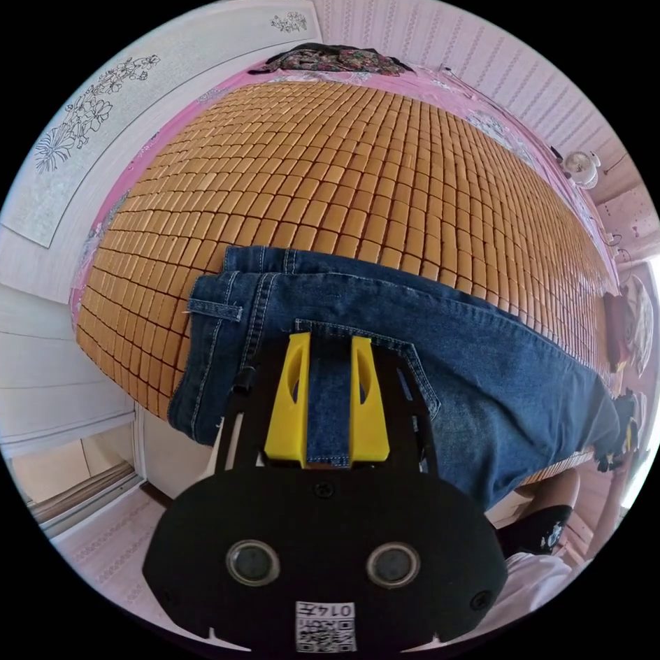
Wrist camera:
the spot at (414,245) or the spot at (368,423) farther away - the spot at (414,245)
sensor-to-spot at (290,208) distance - 23cm
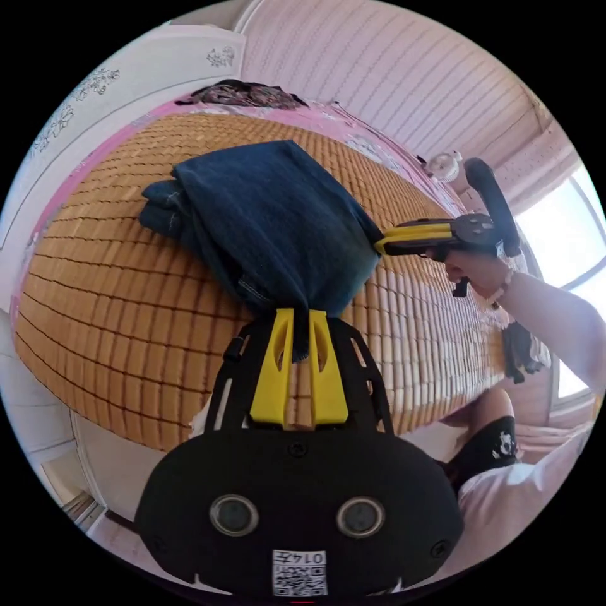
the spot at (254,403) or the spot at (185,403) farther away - the spot at (185,403)
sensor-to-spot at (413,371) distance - 27cm
